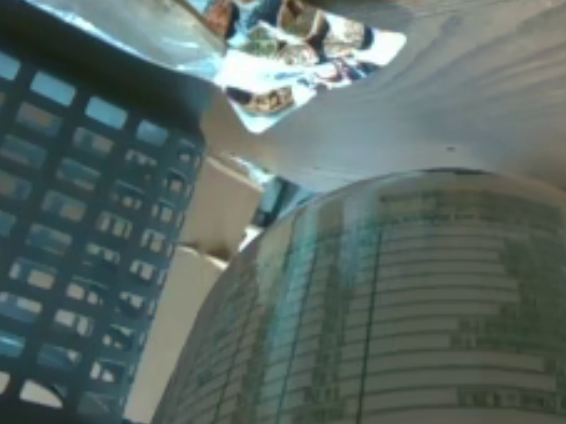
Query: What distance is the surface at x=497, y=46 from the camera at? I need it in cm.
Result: ~31.5cm.
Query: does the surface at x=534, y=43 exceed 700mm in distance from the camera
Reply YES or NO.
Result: NO.
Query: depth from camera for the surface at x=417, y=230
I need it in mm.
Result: ~84mm.
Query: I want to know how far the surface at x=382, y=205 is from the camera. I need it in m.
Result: ~0.090m.
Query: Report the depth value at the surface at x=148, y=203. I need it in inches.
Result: ~24.7in.
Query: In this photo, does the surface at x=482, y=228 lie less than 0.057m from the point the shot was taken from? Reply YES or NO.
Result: NO.
